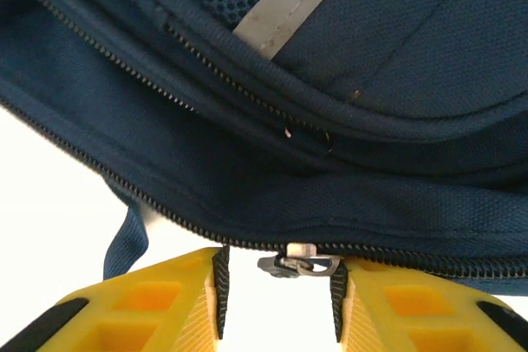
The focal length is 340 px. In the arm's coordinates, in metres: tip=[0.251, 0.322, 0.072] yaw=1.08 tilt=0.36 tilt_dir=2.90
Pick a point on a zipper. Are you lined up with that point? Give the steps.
Zipper: pixel (518, 267)
Spot straight below the gripper: (280, 265)
Error right in the picture: about 0.053 m
Error up in the picture: about 0.010 m
Picture right, in the arm's axes = (cos(yaw), sin(yaw)) = (cos(1.08), sin(1.08)) = (0.471, 0.882)
Picture up, in the arm's axes = (-sin(yaw), cos(yaw)) = (-0.882, 0.471)
Move = error right * picture right + error up * picture up = 0.053 * (0.471, 0.882) + 0.010 * (-0.882, 0.471) = (0.016, 0.051) m
Target = tip + move = (0.251, 0.322) + (0.016, 0.051) = (0.267, 0.373) m
Length of the move = sqrt(0.016^2 + 0.051^2) = 0.053 m
Lined up (within 0.02 m)? 0.053 >= 0.02, so no
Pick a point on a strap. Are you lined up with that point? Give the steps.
Strap: pixel (130, 244)
Spot straight below the gripper: (280, 265)
Error right in the picture: about -0.073 m
Error up in the picture: about -0.020 m (measured parallel to the ground, though from here the point appears above the landing spot)
Picture right, in the arm's axes = (cos(yaw), sin(yaw)) = (cos(1.08), sin(1.08)) = (0.471, 0.882)
Picture up, in the arm's axes = (-sin(yaw), cos(yaw)) = (-0.882, 0.471)
Move = error right * picture right + error up * picture up = -0.073 * (0.471, 0.882) + (-0.020) * (-0.882, 0.471) = (-0.017, -0.074) m
Target = tip + move = (0.251, 0.322) + (-0.017, -0.074) = (0.234, 0.248) m
Length of the move = sqrt((-0.017)^2 + (-0.074)^2) = 0.076 m
Lined up (within 0.02 m)? 0.076 >= 0.02, so no
